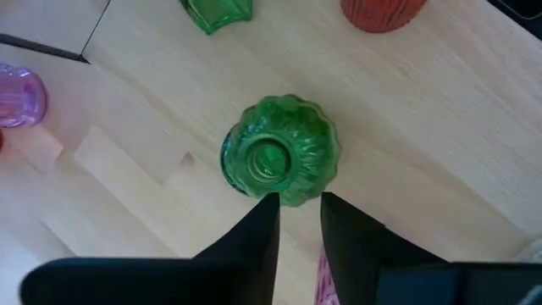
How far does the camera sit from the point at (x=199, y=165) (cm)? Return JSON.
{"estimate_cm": 26.2}
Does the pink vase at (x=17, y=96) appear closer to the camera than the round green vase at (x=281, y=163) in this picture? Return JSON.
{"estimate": false}
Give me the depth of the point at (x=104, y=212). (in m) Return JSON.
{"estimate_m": 0.294}
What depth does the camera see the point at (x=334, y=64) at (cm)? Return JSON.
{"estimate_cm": 18.0}
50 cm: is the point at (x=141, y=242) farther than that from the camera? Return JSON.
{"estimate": false}
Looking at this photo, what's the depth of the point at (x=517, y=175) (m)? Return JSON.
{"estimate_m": 0.165}
